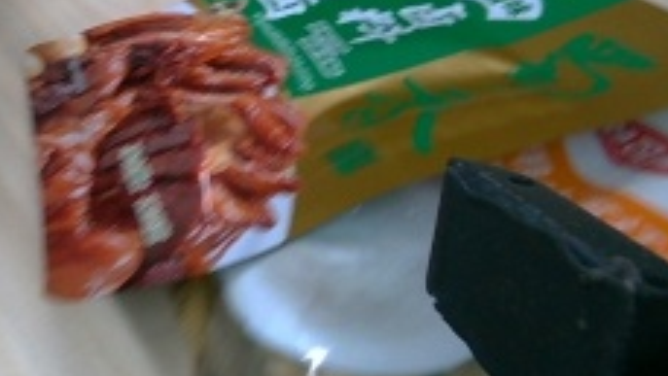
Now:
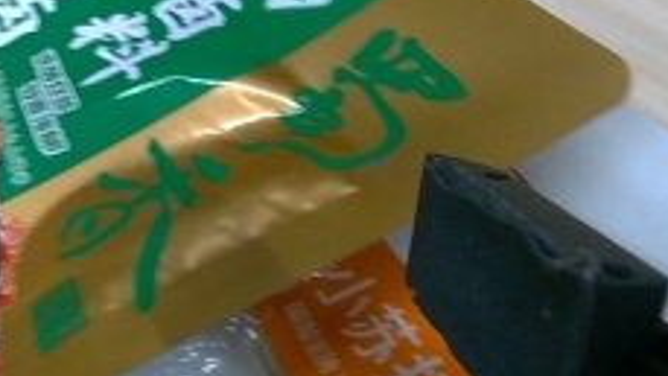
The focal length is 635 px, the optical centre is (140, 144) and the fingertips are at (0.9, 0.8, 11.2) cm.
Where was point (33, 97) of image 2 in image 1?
[313, 44]
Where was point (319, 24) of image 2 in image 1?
[531, 29]
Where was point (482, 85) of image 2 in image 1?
[667, 62]
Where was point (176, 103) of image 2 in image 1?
[424, 59]
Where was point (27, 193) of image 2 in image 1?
[311, 96]
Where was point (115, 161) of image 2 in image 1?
[378, 86]
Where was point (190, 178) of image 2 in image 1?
[439, 99]
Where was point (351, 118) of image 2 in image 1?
[564, 75]
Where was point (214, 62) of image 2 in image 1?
[450, 41]
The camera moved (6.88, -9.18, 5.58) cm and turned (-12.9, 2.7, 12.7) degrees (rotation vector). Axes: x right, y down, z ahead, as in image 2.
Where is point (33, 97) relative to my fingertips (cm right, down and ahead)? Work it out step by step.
In image 1: (313, 44)
Lens distortion: small
Without the rotation = (313, 44) rotated by (12.9, -2.7, -12.7) degrees = (248, -143)
Shift in y = -143 - 97 = -240 px
Pixels from centre = -143 - 144 = -287 px
Depth = (focal length · move down - pixels from centre · move ahead) / shift = (635 · (-9.18) - (-287) · 5.58) / (-240) = (-5829.3 - (-1601.46)) / (-240) = -4227.84 / (-240) = 17.6 cm
Right of the camera = (x - centre x) · depth / focal length = (33 - 140) · 17.6 / 635 = -3.0 cm
Down from the camera = (y - centre y) · depth / focal length = (97 - 144) · 17.6 / 635 = -1.3 cm
From the fingertips = (right, down, depth) - fingertips = (-3.0, -1.3, 17.6) - (0.9, 0.8, 11.2) = (-3.9, -2.1, 6.4) cm
Between the fingers? no
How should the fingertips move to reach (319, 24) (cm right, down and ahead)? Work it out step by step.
In image 1: (531, 29)
Lens distortion: small
Without the rotation = (531, 29) rotated by (12.9, -2.7, -12.7) degrees = (469, -209)
Shift in y = -209 - 24 = -233 px
Pixels from centre = -209 - 144 = -353 px
Depth = (focal length · move down - pixels from centre · move ahead) / shift = (635 · (-9.18) - (-353) · 5.58) / (-233) = (-5829.3 - (-1969.74)) / (-233) = -3859.56 / (-233) = 16.6 cm
Right of the camera = (x - centre x) · depth / focal length = (319 - 140) · 16.6 / 635 = 4.7 cm
Down from the camera = (y - centre y) · depth / focal length = (24 - 144) · 16.6 / 635 = -3.1 cm
From the fingertips = (right, down, depth) - fingertips = (4.7, -3.1, 16.6) - (0.9, 0.8, 11.2) = (3.8, -3.9, 5.4) cm
Between the fingers? no
